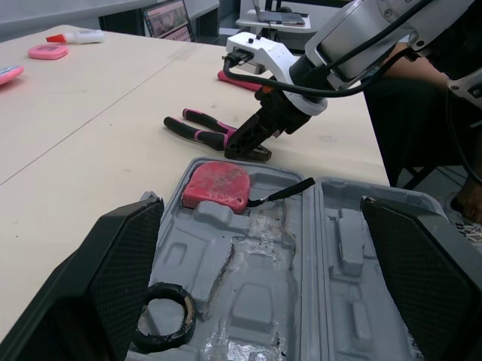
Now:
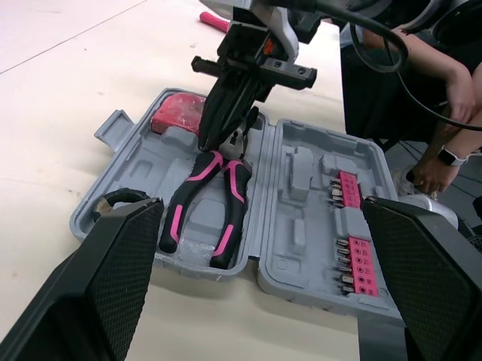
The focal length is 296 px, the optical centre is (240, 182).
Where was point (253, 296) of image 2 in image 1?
out of view
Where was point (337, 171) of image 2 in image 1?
hidden
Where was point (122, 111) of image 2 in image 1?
[152, 192]
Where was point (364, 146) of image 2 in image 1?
[416, 198]
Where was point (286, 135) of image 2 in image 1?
[326, 195]
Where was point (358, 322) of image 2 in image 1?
out of view
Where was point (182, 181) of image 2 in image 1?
[220, 265]
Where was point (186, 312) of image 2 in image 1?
out of view
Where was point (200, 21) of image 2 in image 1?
[219, 80]
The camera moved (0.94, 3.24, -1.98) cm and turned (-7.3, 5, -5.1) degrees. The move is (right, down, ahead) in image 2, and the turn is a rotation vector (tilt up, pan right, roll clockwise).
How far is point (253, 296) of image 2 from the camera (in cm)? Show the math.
In image 1: out of view, so can't triangulate
Depth by eye ≈ 20.0 cm
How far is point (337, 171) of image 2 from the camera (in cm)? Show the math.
In image 1: hidden, so can't triangulate
Depth by eye ≈ 28.4 cm
